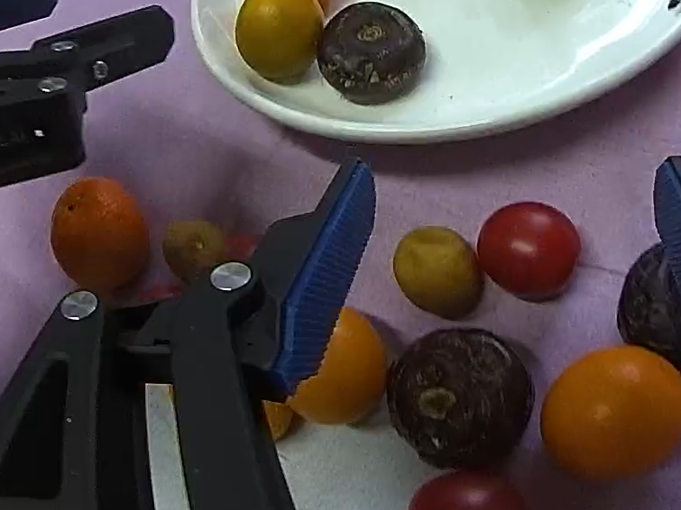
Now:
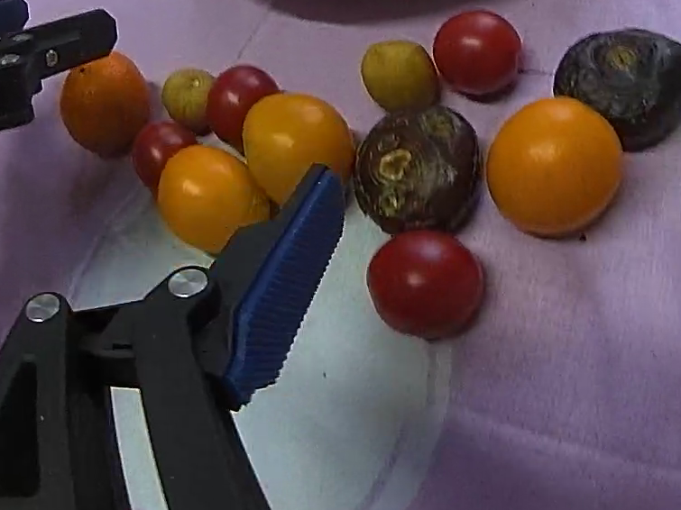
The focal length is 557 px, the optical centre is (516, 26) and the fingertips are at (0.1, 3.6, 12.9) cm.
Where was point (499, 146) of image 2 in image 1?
[555, 399]
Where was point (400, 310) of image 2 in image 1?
out of view
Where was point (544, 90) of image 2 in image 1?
[605, 299]
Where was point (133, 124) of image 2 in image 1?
[133, 272]
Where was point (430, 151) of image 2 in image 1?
[477, 394]
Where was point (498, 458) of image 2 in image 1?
out of view
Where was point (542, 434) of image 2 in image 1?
out of view
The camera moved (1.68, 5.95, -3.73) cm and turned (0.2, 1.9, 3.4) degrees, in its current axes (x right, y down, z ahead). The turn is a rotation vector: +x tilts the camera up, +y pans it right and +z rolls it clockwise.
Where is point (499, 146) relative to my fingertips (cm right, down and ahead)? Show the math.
Match in image 1: (555, 399)
Lens distortion: too large to triangulate
Estimated depth ≈ 15.2 cm
Right of the camera = (x - centre x) * depth / focal length = (499 - 516) * 15.2 / 557 = -0.5 cm
Down from the camera = (y - centre y) * depth / focal length = (146 - 26) * 15.2 / 557 = 3.3 cm
From the fingertips = (right, down, depth) - fingertips = (-0.5, 3.3, 15.2) - (0.1, 3.6, 12.9) = (-0.6, -0.3, 2.3) cm
Between the fingers? no
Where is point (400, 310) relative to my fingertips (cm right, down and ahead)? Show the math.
Match in image 1: out of view, so can't triangulate
Estimated depth ≈ 12.5 cm
Right of the camera ≈ -2.9 cm
Down from the camera ≈ 7.2 cm
From the fingertips = (right, down, depth) - fingertips = (-2.9, 7.2, 12.5) - (0.1, 3.6, 12.9) = (-3.0, 3.6, -0.4) cm
Between the fingers? no
